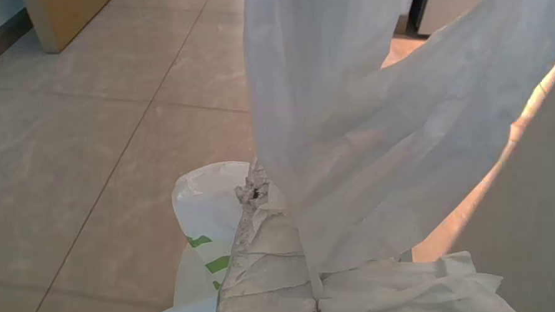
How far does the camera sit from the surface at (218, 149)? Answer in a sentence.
That's 106.9 cm.
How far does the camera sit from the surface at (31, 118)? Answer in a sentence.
That's 113.1 cm.
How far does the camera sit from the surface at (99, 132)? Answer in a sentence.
That's 109.9 cm.
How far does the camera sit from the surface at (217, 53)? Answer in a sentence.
That's 142.0 cm.
